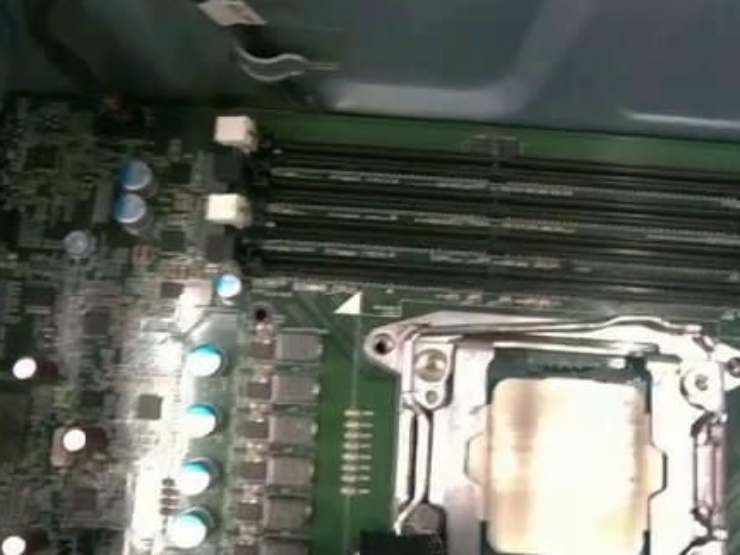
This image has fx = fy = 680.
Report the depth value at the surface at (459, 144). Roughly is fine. ~19 cm
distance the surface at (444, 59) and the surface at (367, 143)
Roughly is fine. ~3 cm
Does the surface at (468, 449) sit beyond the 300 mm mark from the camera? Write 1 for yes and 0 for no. 0
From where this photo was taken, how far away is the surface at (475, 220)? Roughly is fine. ~19 cm
